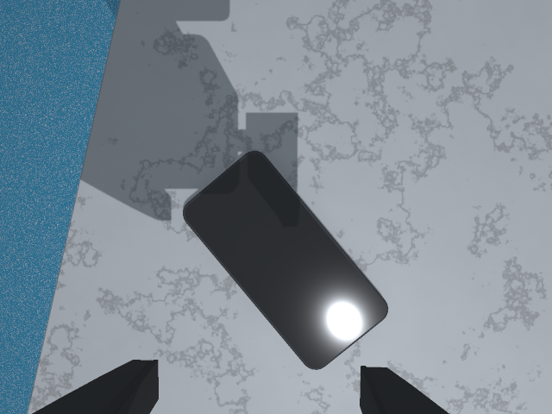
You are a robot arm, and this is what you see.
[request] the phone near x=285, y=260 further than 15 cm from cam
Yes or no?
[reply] Yes.
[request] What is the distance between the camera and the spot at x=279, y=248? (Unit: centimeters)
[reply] 23.5 cm.
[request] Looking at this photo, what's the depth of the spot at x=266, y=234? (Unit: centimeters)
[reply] 23.5 cm.
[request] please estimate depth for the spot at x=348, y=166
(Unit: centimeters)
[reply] 24.1 cm.
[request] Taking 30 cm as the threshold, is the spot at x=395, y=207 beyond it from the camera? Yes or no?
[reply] No.
